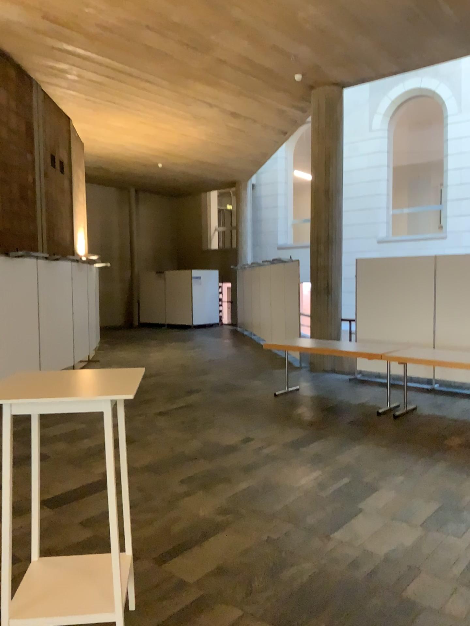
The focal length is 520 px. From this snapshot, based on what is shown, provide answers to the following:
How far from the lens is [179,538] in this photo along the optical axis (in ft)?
10.5

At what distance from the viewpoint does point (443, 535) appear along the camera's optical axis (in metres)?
3.23

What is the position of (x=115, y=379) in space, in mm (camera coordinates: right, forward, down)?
(-509, 2236, 312)

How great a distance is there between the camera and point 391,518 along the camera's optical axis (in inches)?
136

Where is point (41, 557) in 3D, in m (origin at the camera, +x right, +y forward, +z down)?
(-1.00, 2.72, 1.31)

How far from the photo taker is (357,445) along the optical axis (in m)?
4.90

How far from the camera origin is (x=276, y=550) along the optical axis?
306 cm

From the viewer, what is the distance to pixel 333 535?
322 centimetres

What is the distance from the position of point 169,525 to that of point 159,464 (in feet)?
3.70

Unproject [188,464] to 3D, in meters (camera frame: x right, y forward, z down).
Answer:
(-0.39, 4.44, 1.35)

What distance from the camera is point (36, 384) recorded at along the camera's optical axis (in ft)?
7.05

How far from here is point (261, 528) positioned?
3320 mm

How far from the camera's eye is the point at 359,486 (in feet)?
13.0

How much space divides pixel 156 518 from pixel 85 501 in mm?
607
